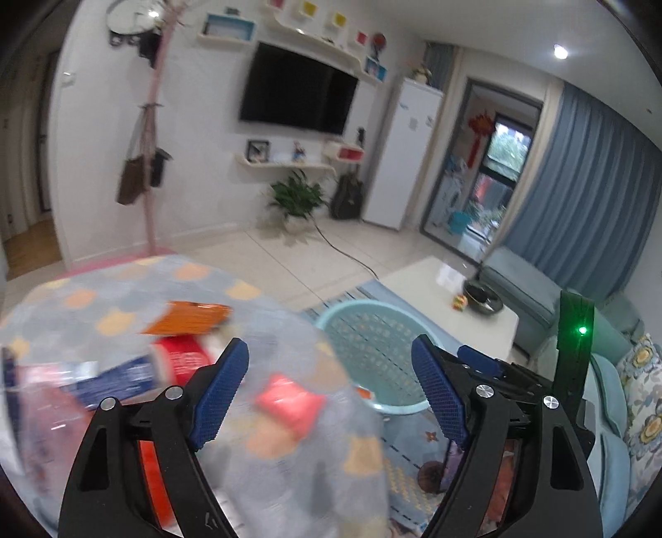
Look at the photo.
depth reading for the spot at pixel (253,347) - 10.8 in.
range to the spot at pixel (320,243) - 83.9 in.
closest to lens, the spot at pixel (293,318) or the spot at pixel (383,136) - The spot at pixel (293,318).
